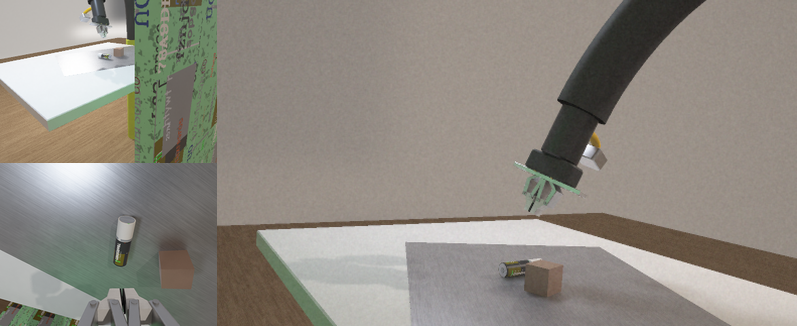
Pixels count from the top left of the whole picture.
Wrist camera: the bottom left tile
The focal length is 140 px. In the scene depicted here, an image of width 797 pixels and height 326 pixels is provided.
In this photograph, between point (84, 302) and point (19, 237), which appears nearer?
point (19, 237)

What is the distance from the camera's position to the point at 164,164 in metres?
0.137

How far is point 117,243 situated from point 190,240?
9.3 cm

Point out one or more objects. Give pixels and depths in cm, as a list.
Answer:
- battery [123, 240]: 17.3 cm
- cube [175, 269]: 16.5 cm

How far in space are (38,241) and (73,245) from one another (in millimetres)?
62

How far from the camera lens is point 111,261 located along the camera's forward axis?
22.7 centimetres

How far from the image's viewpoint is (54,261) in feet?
0.837

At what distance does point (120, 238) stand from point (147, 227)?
0.127ft

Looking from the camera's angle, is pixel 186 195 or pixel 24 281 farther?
pixel 24 281

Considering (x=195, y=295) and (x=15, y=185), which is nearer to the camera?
(x=15, y=185)

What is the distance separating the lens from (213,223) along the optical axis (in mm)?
160

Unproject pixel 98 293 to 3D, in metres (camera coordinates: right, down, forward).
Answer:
(-0.021, 0.098, 0.285)

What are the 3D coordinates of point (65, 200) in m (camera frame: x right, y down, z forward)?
(-0.056, -0.057, 0.180)

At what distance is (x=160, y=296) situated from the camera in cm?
25.3

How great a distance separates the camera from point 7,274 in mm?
315

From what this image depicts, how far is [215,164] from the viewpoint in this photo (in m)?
0.129

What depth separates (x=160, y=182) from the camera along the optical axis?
0.482 ft

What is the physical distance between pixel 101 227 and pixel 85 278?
120 millimetres
